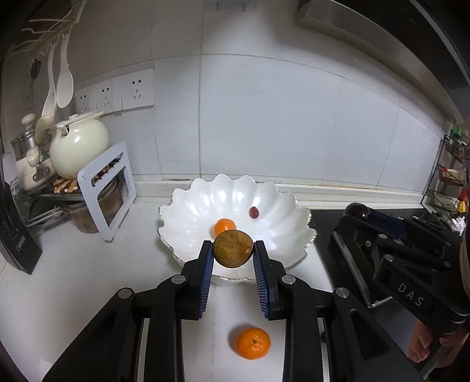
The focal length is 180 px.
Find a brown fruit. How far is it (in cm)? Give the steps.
Pixel: (233, 248)
Opposite edges: (212, 249), (253, 249)
Apparent span = 253 - 212 = 41 px
Actual span ≈ 2.6 cm
Distance = focal length · actual span / apparent span = 180 · 2.6 / 41 = 11.4 cm
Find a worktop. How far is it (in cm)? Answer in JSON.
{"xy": [88, 279], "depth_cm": 23.5}
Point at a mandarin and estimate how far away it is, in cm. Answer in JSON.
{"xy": [252, 343], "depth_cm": 16.5}
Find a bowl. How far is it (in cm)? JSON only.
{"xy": [188, 223], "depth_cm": 35.5}
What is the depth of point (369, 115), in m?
0.356
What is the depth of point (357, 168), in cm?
45.3
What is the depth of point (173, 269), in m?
0.291
